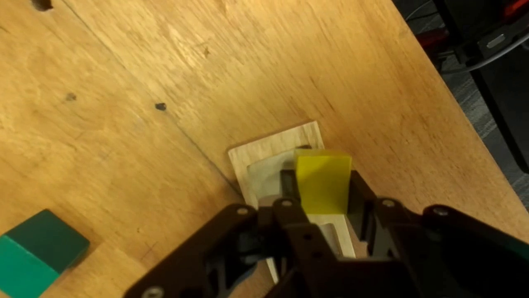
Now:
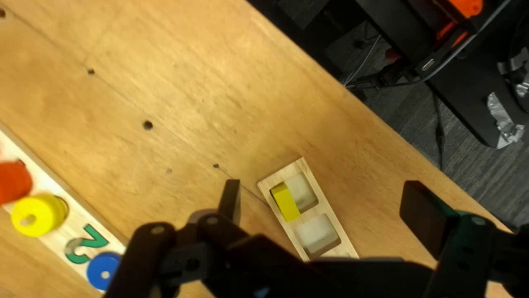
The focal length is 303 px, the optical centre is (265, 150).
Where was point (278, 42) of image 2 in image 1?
out of view
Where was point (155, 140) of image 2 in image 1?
[52, 34]
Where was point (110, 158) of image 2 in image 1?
out of view
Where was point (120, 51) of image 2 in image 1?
out of view
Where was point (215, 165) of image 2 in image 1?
[160, 106]
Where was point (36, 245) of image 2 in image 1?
out of view
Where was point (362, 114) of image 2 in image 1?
[422, 72]
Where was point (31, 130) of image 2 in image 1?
out of view
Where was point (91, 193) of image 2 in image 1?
out of view
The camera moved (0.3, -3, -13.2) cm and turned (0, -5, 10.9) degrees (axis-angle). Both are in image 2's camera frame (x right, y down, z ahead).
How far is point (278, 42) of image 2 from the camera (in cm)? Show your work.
Same point in image 1: out of view, so can't triangulate
Depth by eye ≈ 29.3 cm
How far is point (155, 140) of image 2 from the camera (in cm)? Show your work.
Same point in image 1: (52, 34)
Lens distortion: small
With the camera's turn undone = (52, 34) rotated by (0, 5, -10.9) degrees = (73, 78)
Parallax in x = 73 − 155 = -82 px
Pixels from centre = 73 − 265 = -192 px
Depth = (focal length × move right − pixels from centre × move ahead) ÷ parallax = (303 × 0.3 − (-192) × (-13.2)) ÷ (-82) = (90.9 − 2534.4) ÷ (-82) = -2443.5 ÷ (-82) = 29.8 cm
